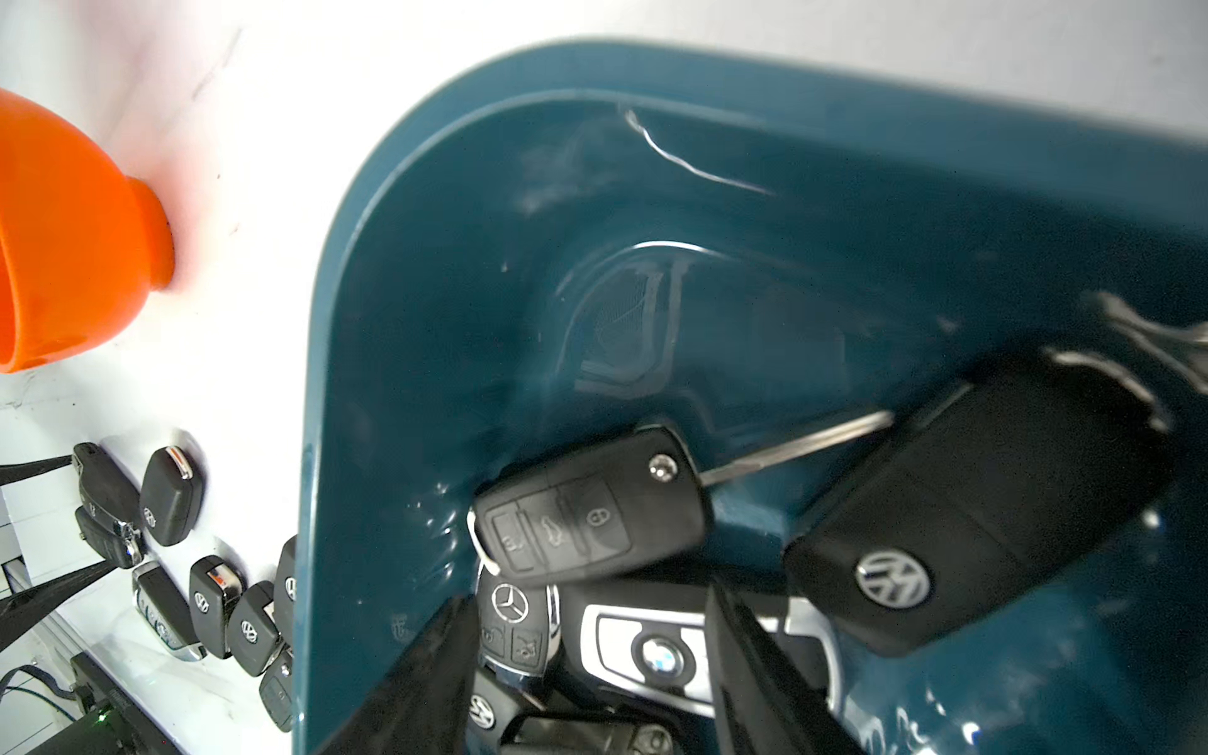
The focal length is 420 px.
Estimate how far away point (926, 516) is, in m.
0.083
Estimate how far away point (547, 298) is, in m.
0.121
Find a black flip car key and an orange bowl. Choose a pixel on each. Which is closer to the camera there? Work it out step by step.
Black flip car key: at (173, 483), depth ≈ 24.2 cm
Orange bowl: at (85, 237), depth ≈ 16.9 cm
Comparison: 16.9 < 24.2
Answer: orange bowl
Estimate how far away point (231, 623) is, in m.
0.242
